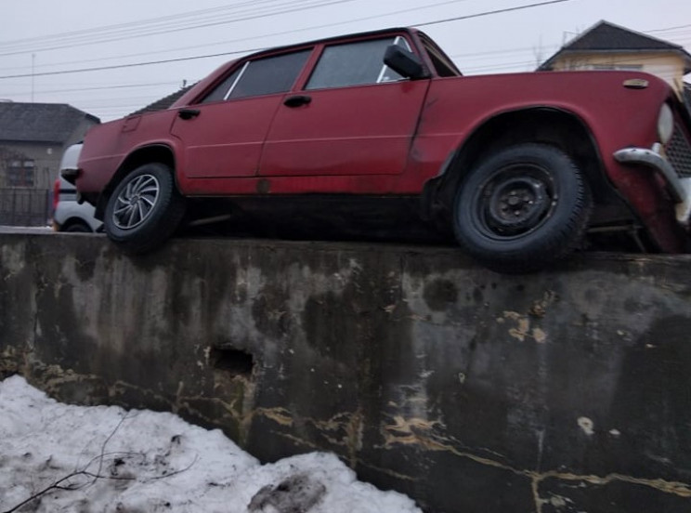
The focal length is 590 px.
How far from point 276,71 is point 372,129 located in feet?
4.25

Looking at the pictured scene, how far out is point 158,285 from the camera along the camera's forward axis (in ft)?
14.7

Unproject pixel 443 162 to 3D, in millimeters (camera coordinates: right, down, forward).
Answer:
(560, -539, 3375)

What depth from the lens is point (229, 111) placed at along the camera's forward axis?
14.5 feet

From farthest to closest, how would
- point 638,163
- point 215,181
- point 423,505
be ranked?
point 215,181, point 423,505, point 638,163

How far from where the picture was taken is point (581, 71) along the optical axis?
10.6 ft

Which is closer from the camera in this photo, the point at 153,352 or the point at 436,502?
the point at 436,502

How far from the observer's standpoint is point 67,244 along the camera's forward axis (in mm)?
5000

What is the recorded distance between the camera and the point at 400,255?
3.54 meters

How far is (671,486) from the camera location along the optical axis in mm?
2719

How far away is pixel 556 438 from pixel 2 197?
35895mm

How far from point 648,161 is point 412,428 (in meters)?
1.89

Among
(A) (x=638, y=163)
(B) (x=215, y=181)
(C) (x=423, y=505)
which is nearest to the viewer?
(A) (x=638, y=163)

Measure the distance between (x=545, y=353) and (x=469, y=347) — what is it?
41 cm

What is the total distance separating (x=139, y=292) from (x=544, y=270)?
303 cm

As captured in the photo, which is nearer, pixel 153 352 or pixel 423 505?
pixel 423 505

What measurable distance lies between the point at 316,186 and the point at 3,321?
3.45m

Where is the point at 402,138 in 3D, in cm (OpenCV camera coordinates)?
(34, -71, 355)

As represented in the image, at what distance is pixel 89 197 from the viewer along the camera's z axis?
519 centimetres

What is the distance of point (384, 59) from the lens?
3.57 metres

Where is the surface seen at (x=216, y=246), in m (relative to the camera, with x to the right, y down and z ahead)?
(-0.93, -0.07, 4.26)

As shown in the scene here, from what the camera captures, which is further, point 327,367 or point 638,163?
point 327,367

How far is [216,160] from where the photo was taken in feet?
14.1
